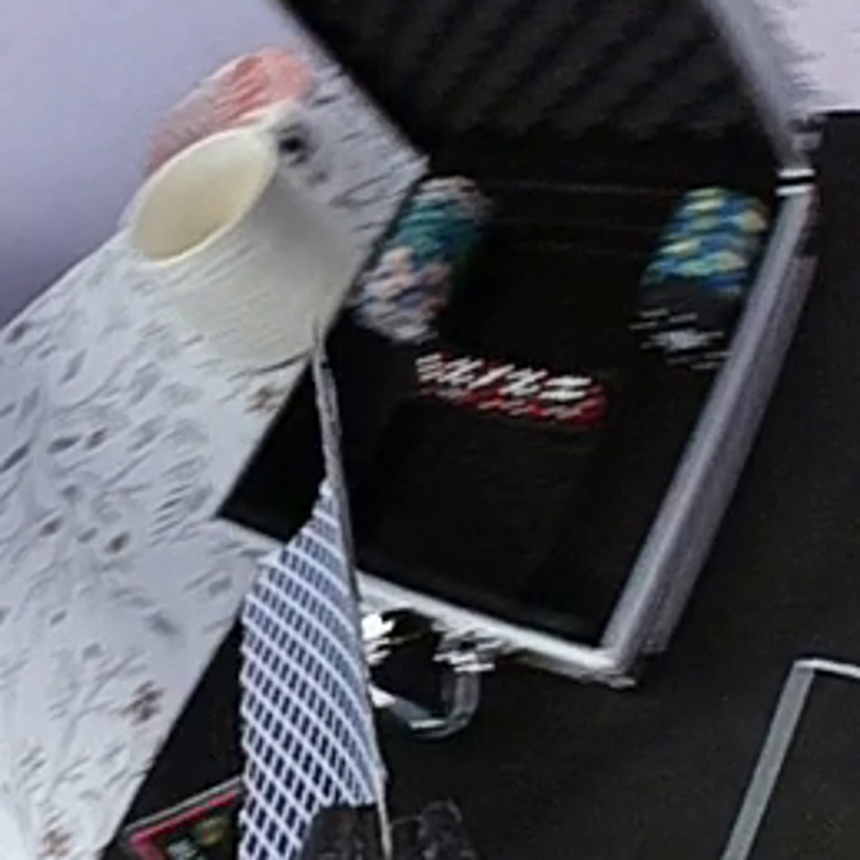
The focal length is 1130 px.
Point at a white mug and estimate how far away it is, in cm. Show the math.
Pixel: (240, 250)
Edge pixels: (171, 304), (312, 200)
Size in the image = √((312 - 171)² + (304 - 200)²) = 175 px
Actual size ≈ 8.5 cm
Depth = focal length × actual size / size in the image = 1130 × 8.5 / 175 = 54.9 cm
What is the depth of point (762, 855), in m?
0.301
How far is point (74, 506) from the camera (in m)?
0.586
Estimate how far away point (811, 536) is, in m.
0.361
